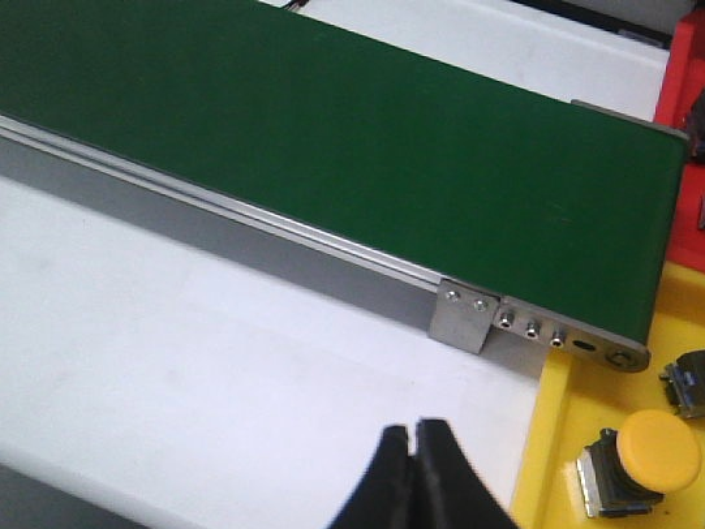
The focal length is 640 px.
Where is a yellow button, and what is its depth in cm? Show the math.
Pixel: (657, 446)
Endpoints: (622, 462), (696, 438)
Size in the image = √((696 − 622)² + (462 − 438)²) = 78 px
True size ≈ 3.7 cm
Distance from the camera = focal length × true size / size in the image = 640 × 3.7 / 78 = 30.4 cm
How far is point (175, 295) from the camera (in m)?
0.395
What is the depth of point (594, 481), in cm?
33.6
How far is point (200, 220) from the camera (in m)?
0.423
